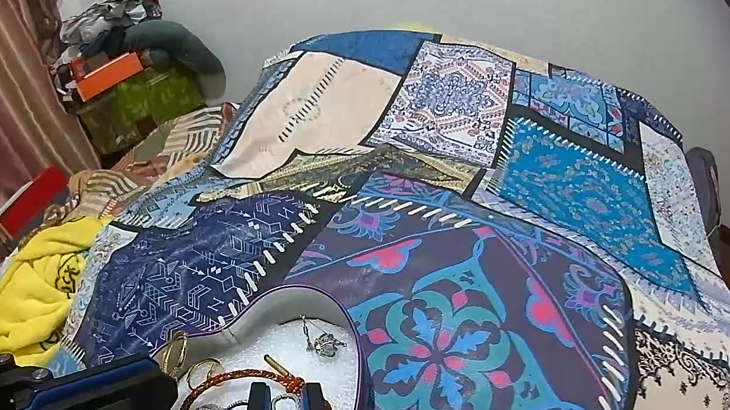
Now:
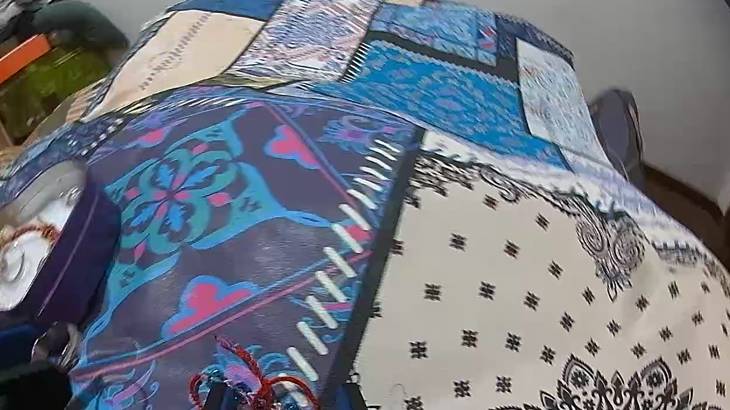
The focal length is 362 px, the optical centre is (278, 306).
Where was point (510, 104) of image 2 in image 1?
[641, 203]
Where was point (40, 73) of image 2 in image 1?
[131, 92]
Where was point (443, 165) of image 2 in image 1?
[651, 340]
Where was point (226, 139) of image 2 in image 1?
[484, 291]
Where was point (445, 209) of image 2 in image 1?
[660, 399]
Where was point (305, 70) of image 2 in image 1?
[459, 146]
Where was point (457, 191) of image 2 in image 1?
[666, 378]
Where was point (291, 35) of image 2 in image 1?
[433, 98]
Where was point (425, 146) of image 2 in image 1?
[635, 312]
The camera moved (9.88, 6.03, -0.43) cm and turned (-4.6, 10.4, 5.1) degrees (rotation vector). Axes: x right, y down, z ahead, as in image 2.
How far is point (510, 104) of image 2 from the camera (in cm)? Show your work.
Same point in image 1: (641, 203)
Lens distortion: too large to triangulate
Depth ≈ 32.2 cm
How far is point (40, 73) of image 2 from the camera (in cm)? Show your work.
Same point in image 1: (131, 92)
Lens distortion: too large to triangulate
Depth ≈ 99.9 cm
